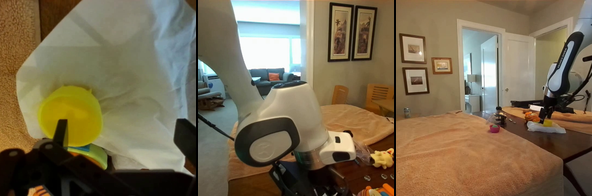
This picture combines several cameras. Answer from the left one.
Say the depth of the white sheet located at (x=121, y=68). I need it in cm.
I'd estimate 17.2 cm.
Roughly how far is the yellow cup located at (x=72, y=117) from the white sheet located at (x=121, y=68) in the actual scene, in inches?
Just about 2.4 in.
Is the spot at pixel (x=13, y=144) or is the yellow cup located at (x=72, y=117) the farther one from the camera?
The spot at pixel (x=13, y=144), I'd say.
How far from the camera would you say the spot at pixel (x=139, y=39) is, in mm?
Looks like 147 mm.
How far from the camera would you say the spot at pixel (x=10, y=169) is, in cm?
Roughly 9.2 cm.
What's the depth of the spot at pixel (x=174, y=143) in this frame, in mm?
Its depth is about 167 mm.
